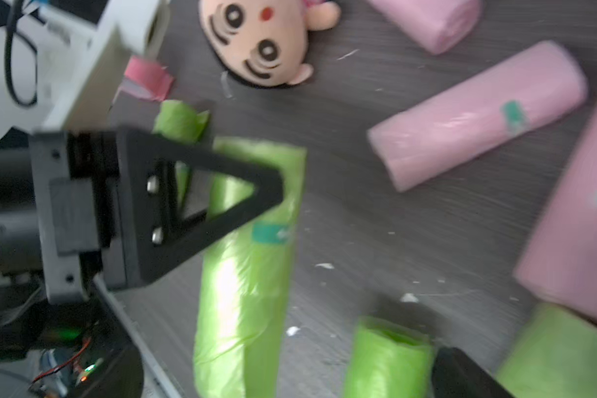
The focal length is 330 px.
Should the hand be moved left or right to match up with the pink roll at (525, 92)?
right

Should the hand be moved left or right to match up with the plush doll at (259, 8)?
left

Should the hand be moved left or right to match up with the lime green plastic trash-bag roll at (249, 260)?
left

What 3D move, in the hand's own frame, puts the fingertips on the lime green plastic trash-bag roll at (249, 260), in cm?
left 2.5 cm; down 3.1 cm; forward 8.0 cm

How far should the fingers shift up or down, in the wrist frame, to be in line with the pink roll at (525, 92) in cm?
up 3.7 cm

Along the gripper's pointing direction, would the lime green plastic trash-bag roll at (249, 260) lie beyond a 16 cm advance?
no

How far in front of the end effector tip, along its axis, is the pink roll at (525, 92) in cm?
15.5 cm

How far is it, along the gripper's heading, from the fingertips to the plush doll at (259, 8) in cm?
29.8 cm

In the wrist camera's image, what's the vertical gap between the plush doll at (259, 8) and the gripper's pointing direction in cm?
up 8.0 cm

